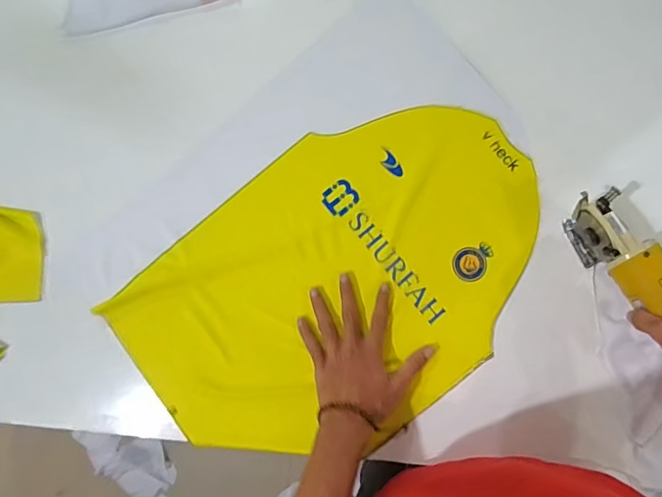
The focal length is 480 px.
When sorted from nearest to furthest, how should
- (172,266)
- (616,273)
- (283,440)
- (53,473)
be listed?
(616,273) < (283,440) < (172,266) < (53,473)

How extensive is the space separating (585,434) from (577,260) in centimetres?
20.7

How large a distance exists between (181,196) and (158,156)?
56mm

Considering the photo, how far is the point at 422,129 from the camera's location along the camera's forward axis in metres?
0.611

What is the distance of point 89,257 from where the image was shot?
650mm

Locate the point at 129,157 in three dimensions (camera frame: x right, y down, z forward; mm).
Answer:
(-244, -114, 642)

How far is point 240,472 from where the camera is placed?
4.920ft

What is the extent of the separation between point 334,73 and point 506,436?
527 mm

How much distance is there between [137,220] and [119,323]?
13.0 centimetres

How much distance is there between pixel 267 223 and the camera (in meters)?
0.618

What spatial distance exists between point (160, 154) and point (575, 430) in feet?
2.007

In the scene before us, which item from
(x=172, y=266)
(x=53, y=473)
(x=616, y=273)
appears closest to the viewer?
(x=616, y=273)

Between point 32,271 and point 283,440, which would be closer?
point 283,440

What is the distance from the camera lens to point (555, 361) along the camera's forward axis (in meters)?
0.548

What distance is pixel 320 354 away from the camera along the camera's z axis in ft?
1.924

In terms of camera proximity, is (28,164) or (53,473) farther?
(53,473)

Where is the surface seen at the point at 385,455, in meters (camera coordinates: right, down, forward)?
(0.067, 0.239, 0.557)

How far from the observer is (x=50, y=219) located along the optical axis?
25.73 inches

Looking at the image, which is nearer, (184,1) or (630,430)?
(630,430)

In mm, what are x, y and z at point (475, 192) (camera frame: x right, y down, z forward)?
(186, -71, 592)

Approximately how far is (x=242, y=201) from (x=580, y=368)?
0.461 metres

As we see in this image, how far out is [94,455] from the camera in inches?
55.75

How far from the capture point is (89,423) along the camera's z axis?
647 mm
